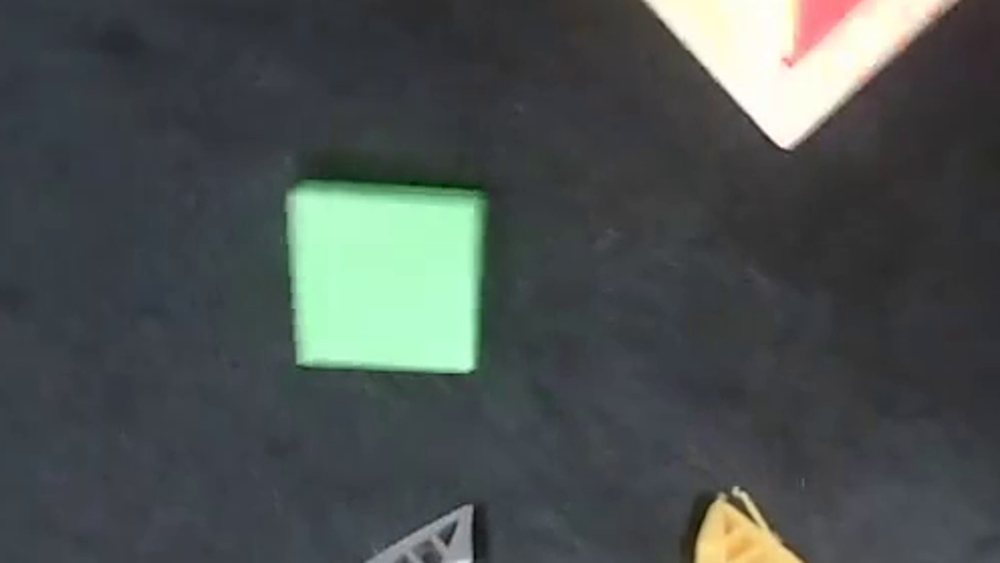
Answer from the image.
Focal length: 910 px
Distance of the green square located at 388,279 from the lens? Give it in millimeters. 175 millimeters or so.
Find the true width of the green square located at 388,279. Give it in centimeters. Roughly 4 centimeters.
